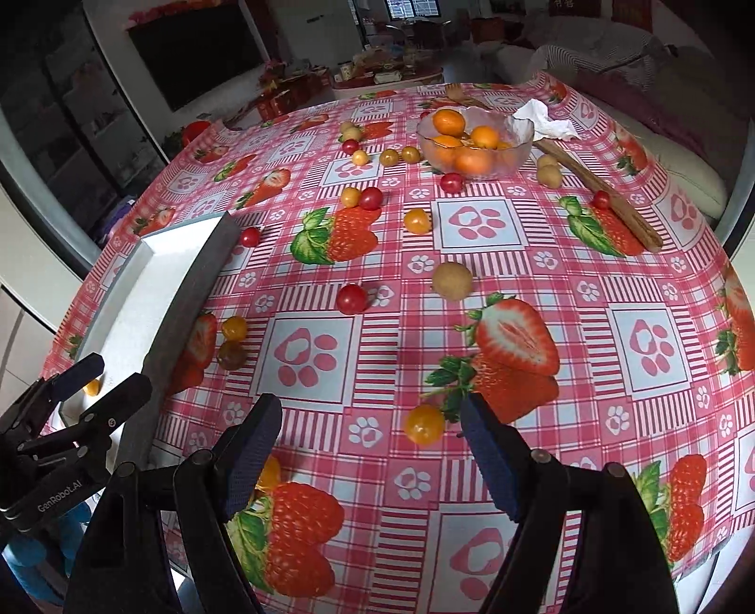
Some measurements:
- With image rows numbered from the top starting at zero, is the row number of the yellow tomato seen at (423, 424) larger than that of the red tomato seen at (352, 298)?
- yes
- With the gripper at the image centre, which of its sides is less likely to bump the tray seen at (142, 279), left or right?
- right
